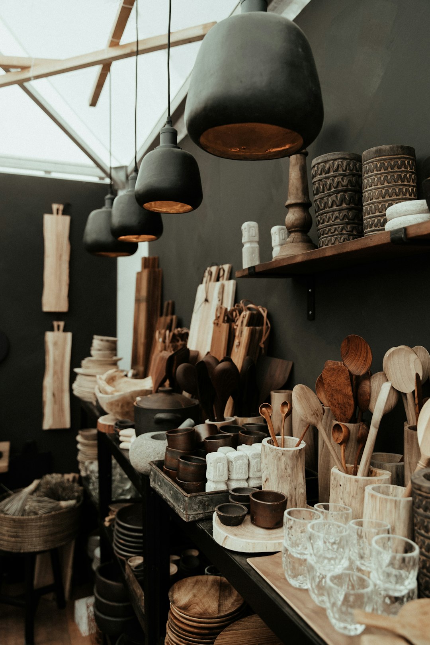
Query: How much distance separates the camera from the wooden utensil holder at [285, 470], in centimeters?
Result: Around 158.1 centimeters.
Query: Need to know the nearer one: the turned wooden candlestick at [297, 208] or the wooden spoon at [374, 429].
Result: Looks like the wooden spoon.
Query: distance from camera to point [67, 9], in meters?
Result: Roughly 2.834 meters from the viewpoint.
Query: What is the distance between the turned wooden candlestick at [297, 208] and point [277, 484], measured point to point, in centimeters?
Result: Roughly 82.3 centimeters.
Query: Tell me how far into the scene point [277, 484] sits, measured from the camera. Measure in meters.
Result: 1.590 meters, roughly.
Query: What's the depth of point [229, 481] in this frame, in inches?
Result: 67.9 inches.
